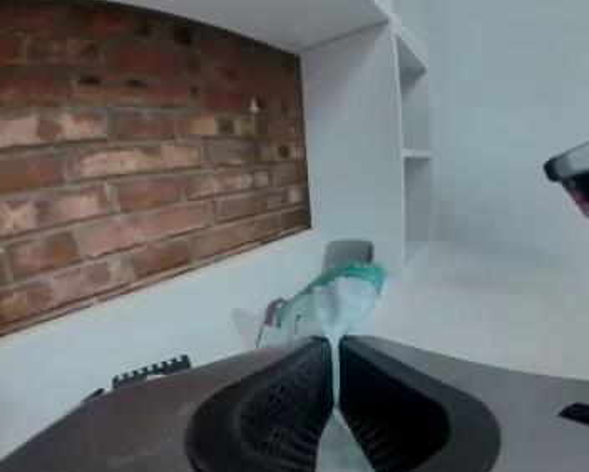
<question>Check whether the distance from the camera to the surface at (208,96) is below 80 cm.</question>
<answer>Yes.</answer>
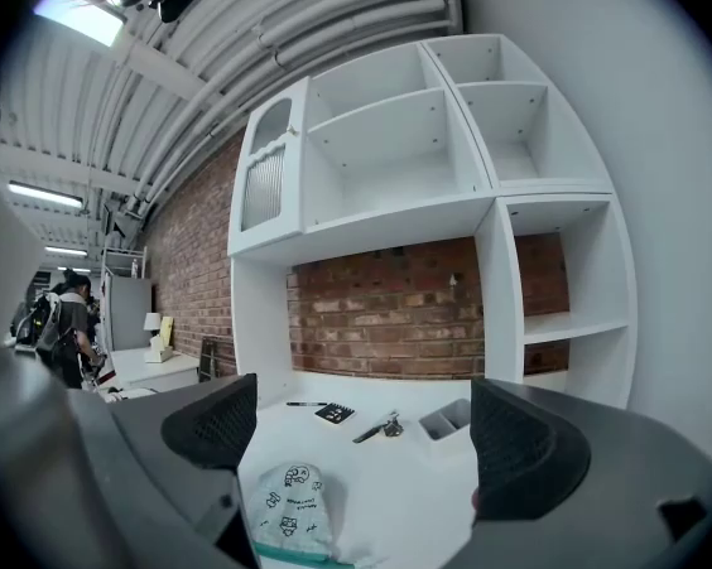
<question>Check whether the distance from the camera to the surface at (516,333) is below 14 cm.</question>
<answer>No.</answer>
